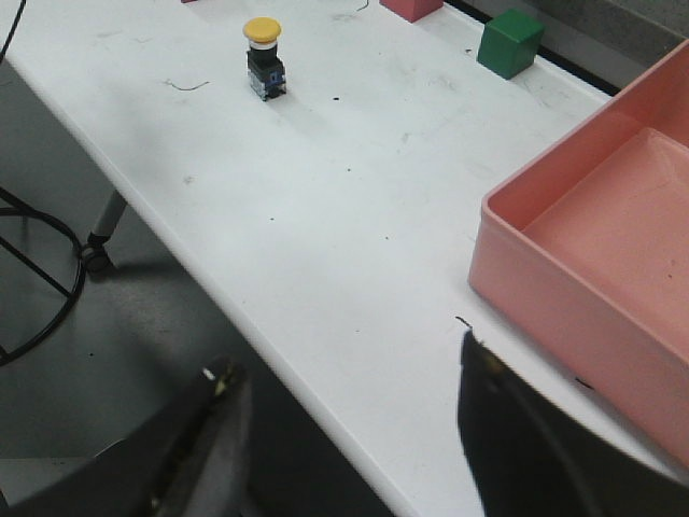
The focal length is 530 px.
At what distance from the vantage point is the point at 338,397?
1.287 ft

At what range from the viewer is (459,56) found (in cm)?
63.9

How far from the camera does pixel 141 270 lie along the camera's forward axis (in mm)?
1315

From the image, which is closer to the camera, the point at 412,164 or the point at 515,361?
the point at 515,361

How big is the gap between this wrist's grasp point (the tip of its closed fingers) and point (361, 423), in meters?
0.282

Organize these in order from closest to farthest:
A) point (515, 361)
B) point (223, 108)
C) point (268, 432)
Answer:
point (515, 361)
point (223, 108)
point (268, 432)

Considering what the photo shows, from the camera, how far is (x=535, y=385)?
40.4cm

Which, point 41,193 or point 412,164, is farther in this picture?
point 41,193

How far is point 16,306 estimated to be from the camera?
1254 mm

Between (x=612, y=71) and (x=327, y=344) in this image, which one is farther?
(x=612, y=71)

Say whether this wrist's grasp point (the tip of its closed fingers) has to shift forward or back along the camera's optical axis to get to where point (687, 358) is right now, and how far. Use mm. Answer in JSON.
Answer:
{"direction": "forward", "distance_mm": 191}

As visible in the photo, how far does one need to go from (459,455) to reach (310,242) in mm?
211

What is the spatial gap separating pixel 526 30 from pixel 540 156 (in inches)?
10.03

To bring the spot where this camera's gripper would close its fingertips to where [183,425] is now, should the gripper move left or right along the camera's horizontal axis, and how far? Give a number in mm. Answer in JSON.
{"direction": "left", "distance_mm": 27}

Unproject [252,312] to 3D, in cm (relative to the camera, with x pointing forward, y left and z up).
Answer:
(43.1, 7.2, -5.4)

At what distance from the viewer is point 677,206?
0.501 m

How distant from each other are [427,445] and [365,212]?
0.214m

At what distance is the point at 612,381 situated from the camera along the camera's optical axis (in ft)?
1.228

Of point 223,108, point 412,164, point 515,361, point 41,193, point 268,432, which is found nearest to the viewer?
point 515,361

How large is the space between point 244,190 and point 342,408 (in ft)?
0.753

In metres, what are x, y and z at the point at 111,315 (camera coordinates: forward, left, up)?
(1.245, 0.537, -0.161)

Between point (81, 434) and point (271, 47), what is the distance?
92.2 cm

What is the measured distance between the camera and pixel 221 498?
94mm

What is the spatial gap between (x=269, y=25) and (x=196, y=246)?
0.776ft

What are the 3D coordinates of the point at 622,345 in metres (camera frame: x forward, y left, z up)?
(0.342, -0.180, -0.063)

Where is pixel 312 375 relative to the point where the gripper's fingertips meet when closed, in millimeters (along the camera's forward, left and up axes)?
(285, 25, -66)

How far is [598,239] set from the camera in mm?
478
